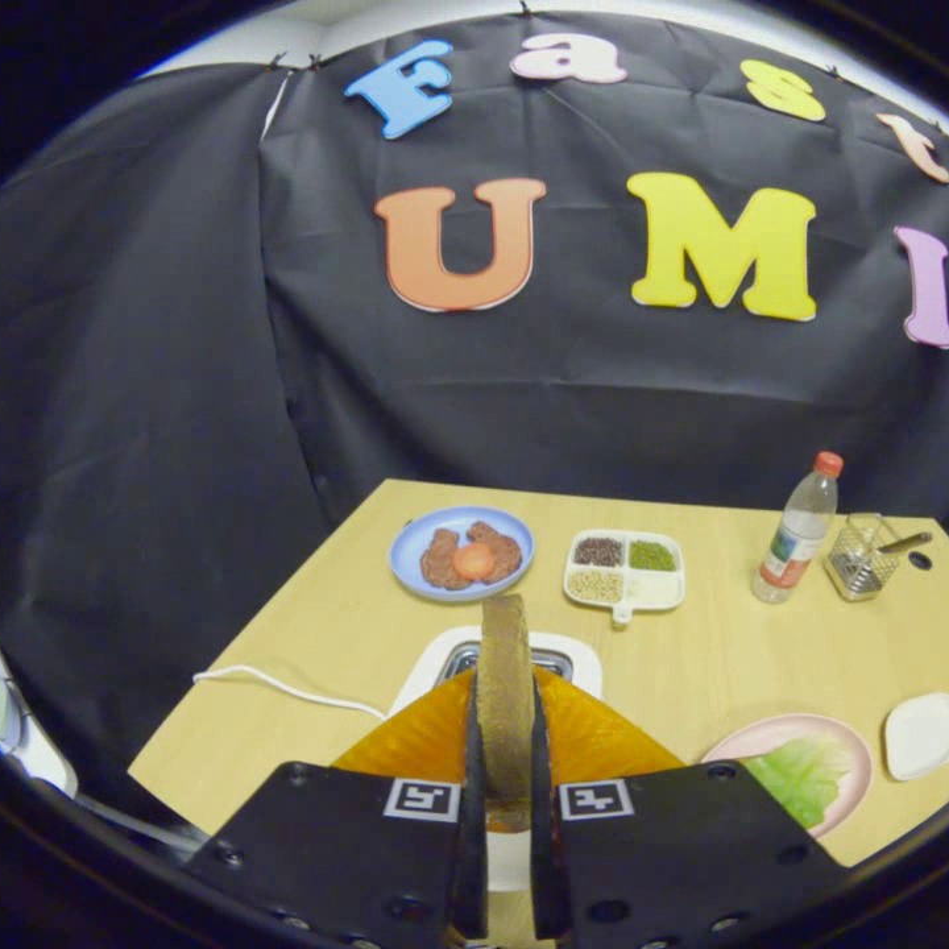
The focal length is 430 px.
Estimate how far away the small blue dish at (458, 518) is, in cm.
61.8
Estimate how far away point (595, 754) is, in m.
0.081
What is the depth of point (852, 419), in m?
0.676
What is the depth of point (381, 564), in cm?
58.5
